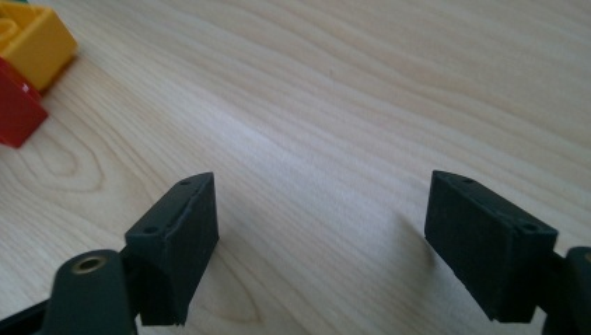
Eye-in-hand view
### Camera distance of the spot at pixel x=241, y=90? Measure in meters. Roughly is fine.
0.14 meters, roughly.

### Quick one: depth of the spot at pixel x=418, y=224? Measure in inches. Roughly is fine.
4 inches, roughly.

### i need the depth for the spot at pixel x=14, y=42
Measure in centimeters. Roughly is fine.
Roughly 12 centimeters from the viewpoint.

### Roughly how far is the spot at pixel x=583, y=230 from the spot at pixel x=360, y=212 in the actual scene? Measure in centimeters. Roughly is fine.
roughly 8 centimeters

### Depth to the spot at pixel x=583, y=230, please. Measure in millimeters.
That's 109 millimeters.

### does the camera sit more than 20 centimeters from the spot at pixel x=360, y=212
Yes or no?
No.

